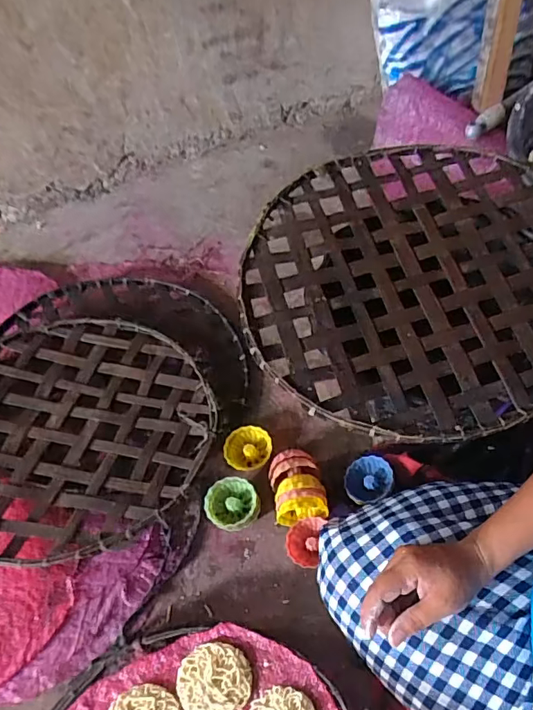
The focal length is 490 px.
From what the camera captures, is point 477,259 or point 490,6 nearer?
point 477,259

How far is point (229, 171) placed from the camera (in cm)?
101.8

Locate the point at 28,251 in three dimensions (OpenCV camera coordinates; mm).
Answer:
(-373, -145, 974)

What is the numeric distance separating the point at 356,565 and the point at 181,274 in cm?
59.6

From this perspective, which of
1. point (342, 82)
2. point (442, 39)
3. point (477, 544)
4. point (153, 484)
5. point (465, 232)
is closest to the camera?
point (477, 544)

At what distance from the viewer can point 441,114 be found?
87.4 centimetres

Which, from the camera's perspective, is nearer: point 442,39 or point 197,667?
point 197,667

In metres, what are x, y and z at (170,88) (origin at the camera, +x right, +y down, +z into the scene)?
(-0.131, -0.406, 0.964)

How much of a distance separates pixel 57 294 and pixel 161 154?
13.26 inches

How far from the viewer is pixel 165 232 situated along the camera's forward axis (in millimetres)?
956

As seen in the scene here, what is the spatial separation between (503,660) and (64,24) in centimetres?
98.3

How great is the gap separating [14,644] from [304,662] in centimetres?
32.4

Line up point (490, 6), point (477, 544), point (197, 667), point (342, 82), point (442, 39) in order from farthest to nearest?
1. point (342, 82)
2. point (442, 39)
3. point (490, 6)
4. point (197, 667)
5. point (477, 544)

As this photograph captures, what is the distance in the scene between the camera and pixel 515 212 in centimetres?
55.2

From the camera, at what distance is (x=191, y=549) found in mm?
613

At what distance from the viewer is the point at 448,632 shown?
0.364 metres

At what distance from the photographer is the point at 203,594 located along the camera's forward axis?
578mm

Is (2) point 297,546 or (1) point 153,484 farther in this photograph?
(1) point 153,484

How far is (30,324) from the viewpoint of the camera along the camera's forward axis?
817 millimetres

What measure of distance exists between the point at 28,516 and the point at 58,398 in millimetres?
167

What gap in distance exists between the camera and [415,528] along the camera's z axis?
1.410ft

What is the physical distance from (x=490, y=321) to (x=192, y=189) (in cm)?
66.5

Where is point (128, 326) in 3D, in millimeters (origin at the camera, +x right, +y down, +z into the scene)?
(-185, -25, 793)
